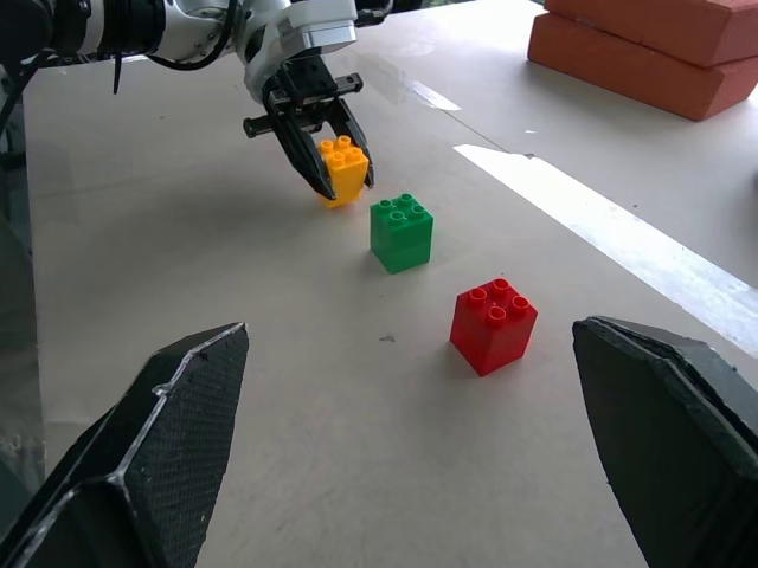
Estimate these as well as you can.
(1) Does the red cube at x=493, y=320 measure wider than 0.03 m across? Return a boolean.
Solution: True
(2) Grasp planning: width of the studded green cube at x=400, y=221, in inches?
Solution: 1.6 in
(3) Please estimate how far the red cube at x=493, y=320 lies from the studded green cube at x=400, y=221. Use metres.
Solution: 0.092 m
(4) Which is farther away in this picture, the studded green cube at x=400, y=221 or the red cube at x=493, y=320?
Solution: The studded green cube
